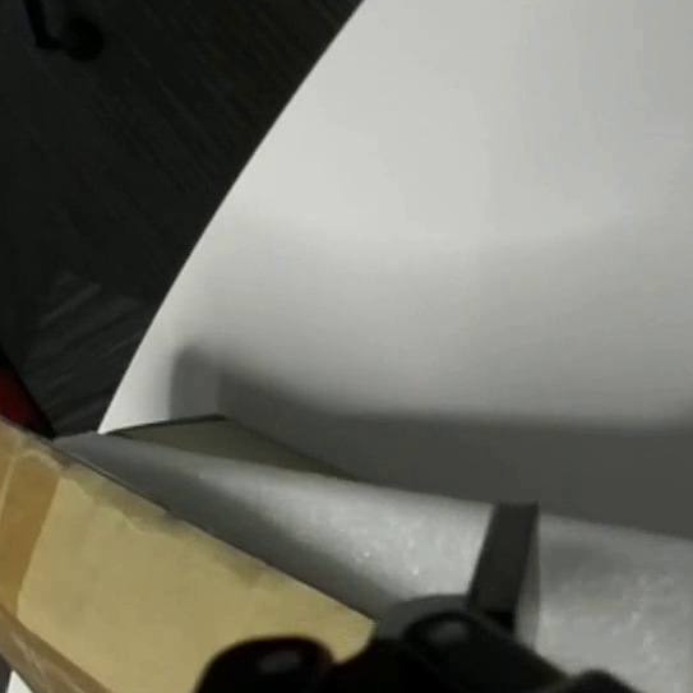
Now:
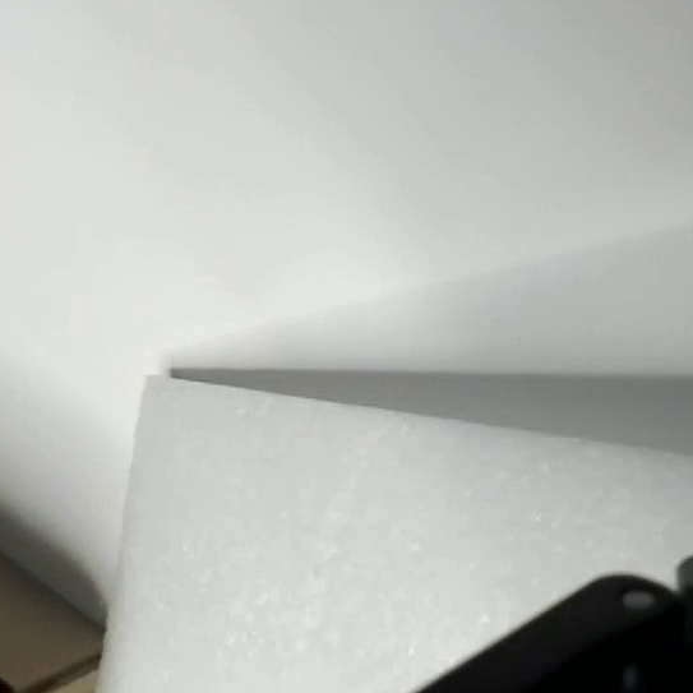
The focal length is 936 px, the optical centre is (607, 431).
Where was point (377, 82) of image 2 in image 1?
out of view
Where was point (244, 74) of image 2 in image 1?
out of view
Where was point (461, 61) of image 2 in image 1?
out of view
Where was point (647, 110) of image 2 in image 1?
out of view
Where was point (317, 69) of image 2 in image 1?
out of view
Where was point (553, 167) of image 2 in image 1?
out of view
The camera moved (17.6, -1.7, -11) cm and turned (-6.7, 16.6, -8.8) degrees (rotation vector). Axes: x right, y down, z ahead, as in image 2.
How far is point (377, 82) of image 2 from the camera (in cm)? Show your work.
Match in image 1: out of view, so can't triangulate
Depth by eye ≈ 26.3 cm
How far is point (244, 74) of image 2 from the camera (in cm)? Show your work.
Match in image 1: out of view, so can't triangulate
Depth by eye ≈ 27.6 cm
